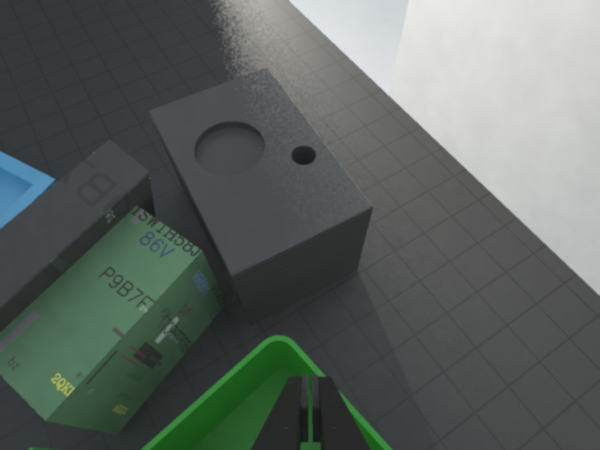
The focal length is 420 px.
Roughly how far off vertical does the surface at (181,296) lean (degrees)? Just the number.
0
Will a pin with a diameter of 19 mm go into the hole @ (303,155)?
Nope.
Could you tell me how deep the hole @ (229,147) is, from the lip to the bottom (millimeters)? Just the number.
4
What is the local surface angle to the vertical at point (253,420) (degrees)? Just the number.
90
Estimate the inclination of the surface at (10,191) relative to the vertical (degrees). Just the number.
90
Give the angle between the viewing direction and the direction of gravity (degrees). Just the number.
30
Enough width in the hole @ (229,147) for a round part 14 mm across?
Yep.
